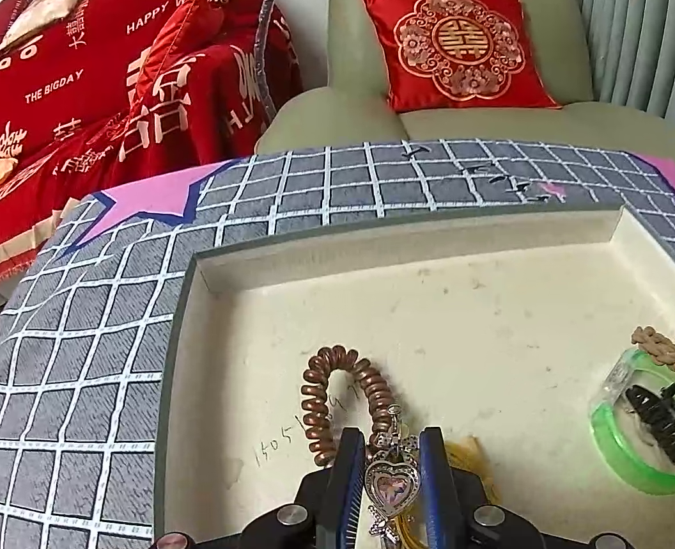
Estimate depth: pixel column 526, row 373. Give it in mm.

Its depth is about 165 mm.

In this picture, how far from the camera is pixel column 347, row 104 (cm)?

About 66.2 cm from the camera.

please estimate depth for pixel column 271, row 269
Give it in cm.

Depth: 22.1 cm.

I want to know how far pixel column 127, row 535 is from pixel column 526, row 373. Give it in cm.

About 19.9 cm.

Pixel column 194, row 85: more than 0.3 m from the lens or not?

yes

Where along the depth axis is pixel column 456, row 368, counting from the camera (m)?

It's roughly 0.172 m from the lens.

